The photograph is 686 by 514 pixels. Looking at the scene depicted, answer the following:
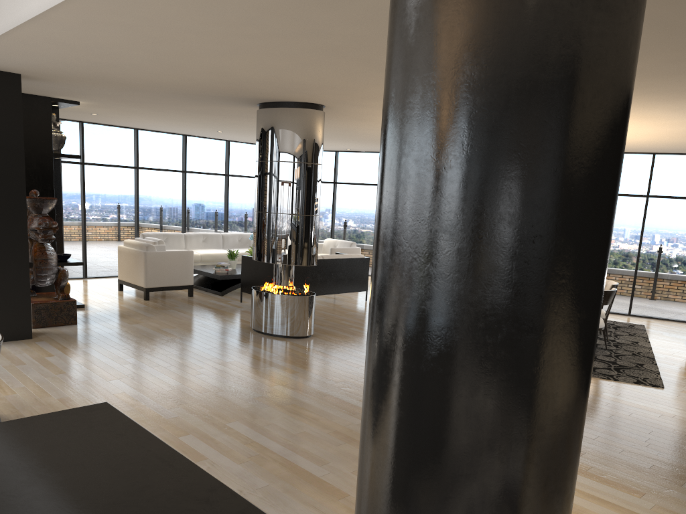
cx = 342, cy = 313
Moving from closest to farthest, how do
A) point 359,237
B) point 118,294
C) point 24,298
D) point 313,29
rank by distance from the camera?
point 313,29
point 24,298
point 118,294
point 359,237

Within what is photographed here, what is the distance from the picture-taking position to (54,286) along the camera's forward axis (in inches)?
311

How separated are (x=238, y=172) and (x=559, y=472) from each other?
11350mm

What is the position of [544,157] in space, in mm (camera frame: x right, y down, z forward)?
(661, -511, 1936)

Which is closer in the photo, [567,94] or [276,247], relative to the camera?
[567,94]

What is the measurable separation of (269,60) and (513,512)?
3.87 meters

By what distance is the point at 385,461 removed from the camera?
2266mm

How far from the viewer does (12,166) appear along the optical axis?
6.02 metres

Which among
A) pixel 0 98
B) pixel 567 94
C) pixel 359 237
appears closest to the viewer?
pixel 567 94

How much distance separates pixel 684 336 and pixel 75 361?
8.21m

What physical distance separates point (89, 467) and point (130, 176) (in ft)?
34.8

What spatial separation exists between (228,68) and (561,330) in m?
4.06

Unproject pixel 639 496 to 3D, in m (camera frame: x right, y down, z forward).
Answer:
(1.84, 1.14, 3.68)

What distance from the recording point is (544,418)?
7.01 feet

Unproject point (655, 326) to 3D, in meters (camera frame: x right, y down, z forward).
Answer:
(4.94, 0.21, 9.35)

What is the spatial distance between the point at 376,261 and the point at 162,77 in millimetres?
4384

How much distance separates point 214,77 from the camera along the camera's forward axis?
5.51 meters

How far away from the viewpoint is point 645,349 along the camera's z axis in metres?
7.65

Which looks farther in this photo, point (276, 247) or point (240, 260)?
point (240, 260)

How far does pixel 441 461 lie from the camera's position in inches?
85.1

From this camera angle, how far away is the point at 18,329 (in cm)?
634

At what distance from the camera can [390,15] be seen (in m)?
2.11

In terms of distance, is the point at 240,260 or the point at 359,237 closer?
the point at 240,260
